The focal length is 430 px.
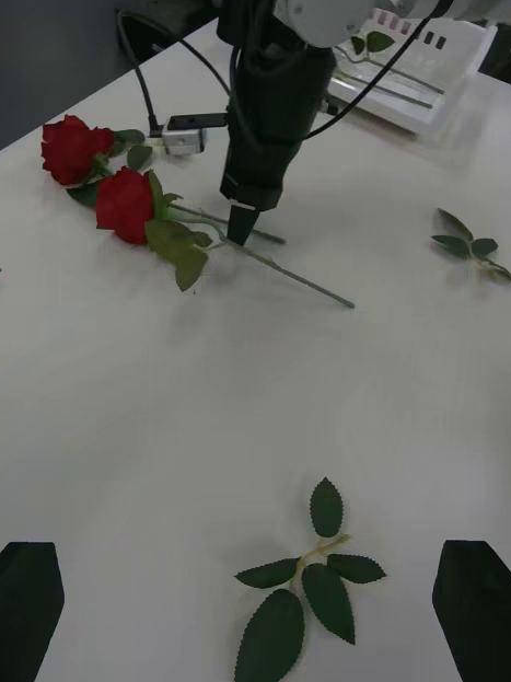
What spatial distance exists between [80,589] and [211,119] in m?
0.438

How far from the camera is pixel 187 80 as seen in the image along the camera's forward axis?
718 millimetres

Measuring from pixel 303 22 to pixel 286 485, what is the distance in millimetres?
370

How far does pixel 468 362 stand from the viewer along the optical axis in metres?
0.491

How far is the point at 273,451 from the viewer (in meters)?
0.392

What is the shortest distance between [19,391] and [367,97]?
2.265 feet

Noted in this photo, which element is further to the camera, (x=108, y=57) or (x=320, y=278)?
(x=108, y=57)

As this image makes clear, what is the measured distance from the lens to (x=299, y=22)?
1.035 ft

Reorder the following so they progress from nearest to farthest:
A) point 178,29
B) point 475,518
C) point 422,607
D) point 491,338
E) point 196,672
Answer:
point 196,672, point 422,607, point 475,518, point 491,338, point 178,29

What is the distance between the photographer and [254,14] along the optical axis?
33.6 centimetres

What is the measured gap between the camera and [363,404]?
1.429ft

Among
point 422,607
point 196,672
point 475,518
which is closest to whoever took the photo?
point 196,672

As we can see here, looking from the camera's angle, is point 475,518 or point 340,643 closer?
point 340,643

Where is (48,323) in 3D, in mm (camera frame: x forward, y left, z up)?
(422, 205, 17)

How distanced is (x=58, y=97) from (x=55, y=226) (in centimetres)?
172.9

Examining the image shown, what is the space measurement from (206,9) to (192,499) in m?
2.509

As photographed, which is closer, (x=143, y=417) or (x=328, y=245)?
(x=143, y=417)

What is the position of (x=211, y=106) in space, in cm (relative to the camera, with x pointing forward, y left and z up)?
(68.7, 7.1, 37.8)

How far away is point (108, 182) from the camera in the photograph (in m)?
0.459

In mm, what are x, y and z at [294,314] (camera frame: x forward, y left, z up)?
(483, -44, 29)

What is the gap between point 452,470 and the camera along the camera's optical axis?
41.3 centimetres

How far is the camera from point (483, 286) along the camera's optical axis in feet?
1.861

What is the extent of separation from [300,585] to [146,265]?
0.353m
